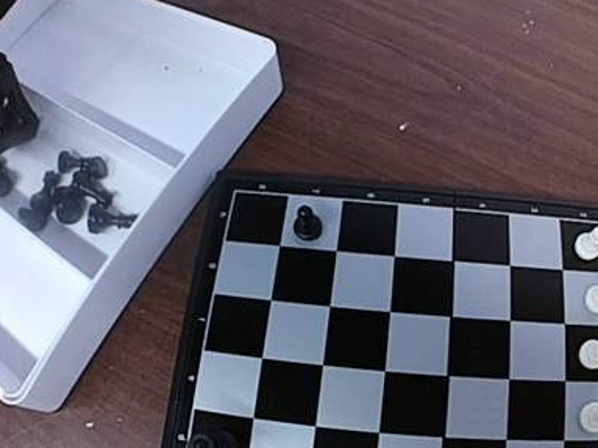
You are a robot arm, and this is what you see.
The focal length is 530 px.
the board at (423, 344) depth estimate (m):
0.261
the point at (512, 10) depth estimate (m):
0.379
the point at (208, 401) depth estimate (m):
0.260
